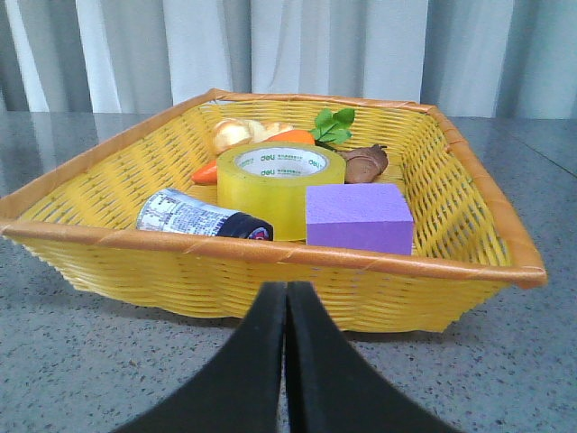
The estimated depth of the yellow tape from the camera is 32.9 cm.
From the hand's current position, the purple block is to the right.
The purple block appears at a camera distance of 25.8 cm.
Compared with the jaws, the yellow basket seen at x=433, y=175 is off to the right.
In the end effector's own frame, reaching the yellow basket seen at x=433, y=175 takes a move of 12.8 cm right, 4.4 cm down and 28.9 cm forward.
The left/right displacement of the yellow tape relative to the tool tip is 0.8 cm left.
